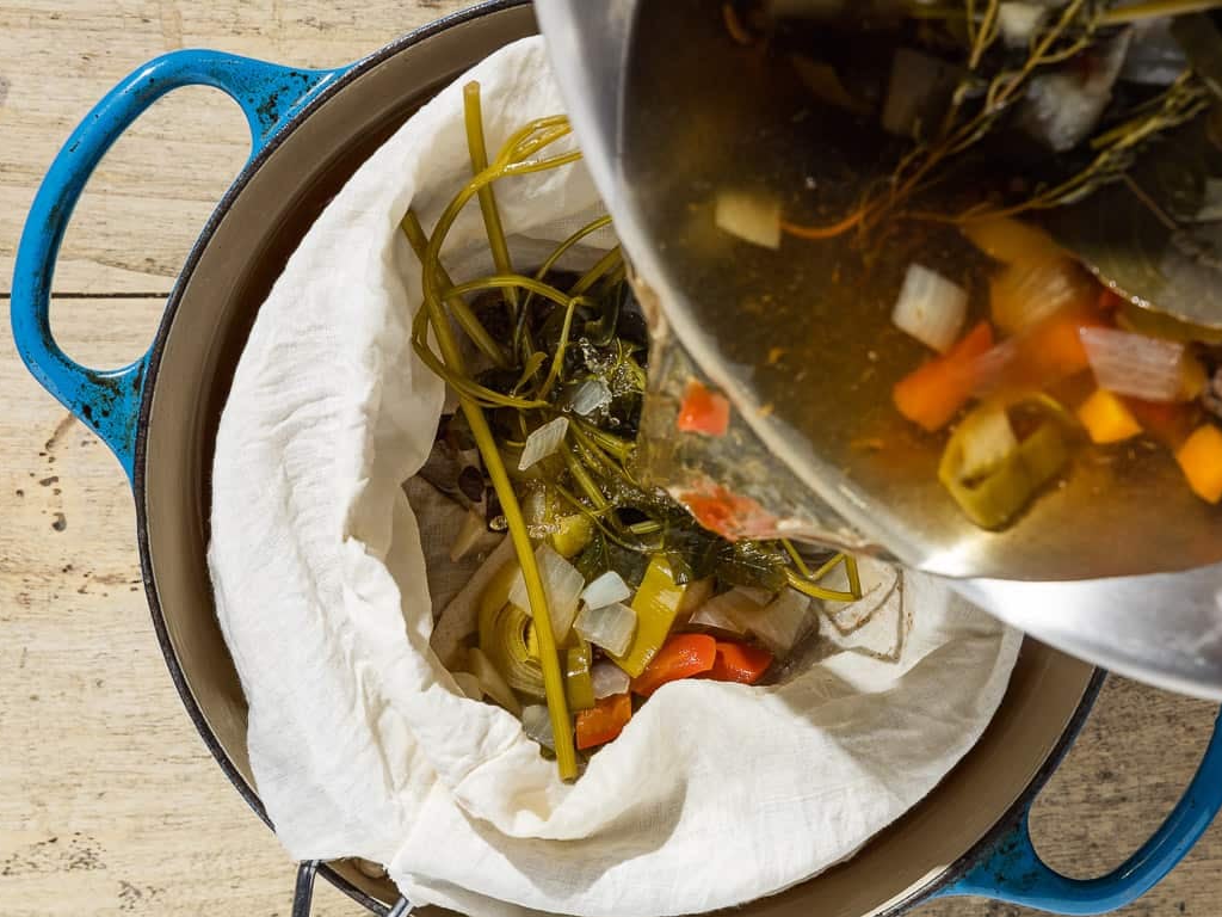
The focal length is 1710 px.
nearer of the blue pot handle near (67, 185) and the diced carrot near (942, 381) ... The diced carrot.
closer one (the chopped onion near (1134, 364), the yellow leek piece near (652, 615)) ... The chopped onion.
the yellow leek piece near (652, 615) physical width ... 0.5 in.
